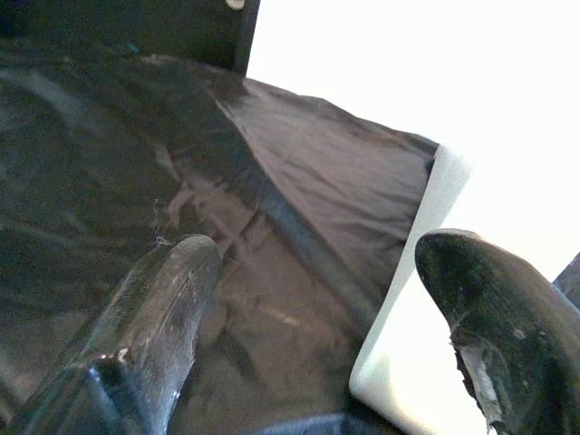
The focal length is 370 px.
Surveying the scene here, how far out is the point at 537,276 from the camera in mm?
65

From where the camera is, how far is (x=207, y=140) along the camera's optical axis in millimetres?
354

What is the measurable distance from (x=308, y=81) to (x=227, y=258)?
1.883 ft

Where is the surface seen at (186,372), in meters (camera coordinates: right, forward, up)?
(-0.023, 0.079, -0.034)

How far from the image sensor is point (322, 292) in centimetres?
21.9

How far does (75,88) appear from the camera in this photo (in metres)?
0.401

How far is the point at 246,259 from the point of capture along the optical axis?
229 mm

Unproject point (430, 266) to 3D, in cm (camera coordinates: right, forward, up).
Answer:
(3.6, 9.4, -1.4)

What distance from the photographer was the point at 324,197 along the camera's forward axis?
328mm

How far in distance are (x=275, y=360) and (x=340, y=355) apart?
3.4 centimetres

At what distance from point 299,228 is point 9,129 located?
0.799 feet

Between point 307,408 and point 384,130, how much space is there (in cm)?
50.4

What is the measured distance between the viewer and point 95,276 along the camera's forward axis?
184mm

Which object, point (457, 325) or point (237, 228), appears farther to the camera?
point (237, 228)

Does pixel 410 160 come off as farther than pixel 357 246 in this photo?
Yes

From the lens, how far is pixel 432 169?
455 millimetres

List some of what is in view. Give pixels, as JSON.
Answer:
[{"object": "white leg", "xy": [408, 318]}]

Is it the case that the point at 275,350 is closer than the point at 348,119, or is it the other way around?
the point at 275,350
